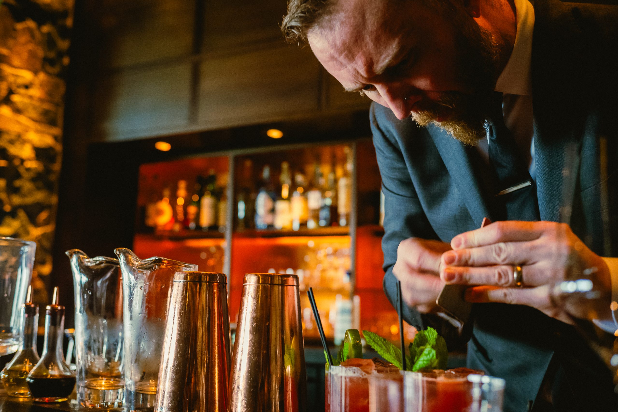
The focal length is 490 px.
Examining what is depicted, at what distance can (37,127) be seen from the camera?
322 cm

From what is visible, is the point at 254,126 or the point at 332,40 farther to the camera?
the point at 254,126

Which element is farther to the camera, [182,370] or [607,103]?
[607,103]

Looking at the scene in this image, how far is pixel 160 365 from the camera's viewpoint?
0.74 metres

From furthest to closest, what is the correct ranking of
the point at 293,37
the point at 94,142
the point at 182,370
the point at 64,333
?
the point at 94,142 > the point at 64,333 > the point at 293,37 > the point at 182,370

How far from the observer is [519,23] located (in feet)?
3.65

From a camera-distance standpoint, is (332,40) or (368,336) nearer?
(368,336)

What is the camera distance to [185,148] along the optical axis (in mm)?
3238

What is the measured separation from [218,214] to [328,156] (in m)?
0.84

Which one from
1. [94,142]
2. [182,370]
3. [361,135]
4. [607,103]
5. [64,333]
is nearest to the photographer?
[182,370]

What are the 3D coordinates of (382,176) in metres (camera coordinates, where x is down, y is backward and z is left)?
(-0.09, -1.54, -0.23)

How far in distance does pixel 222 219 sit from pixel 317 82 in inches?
43.5

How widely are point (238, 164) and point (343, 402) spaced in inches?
100

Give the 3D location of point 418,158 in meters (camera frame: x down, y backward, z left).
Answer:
(-0.13, -1.37, -0.30)

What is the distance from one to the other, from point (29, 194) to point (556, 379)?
312 cm

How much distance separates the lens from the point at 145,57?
3.18m

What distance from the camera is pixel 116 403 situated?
2.86ft

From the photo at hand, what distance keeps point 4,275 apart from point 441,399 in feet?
2.93

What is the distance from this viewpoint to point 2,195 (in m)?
2.98

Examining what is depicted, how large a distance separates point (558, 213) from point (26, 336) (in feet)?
3.71

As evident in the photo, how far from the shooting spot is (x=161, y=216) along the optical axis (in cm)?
341

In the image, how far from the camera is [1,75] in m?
3.04

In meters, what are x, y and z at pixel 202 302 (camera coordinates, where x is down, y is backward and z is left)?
(0.15, -0.76, 0.16)
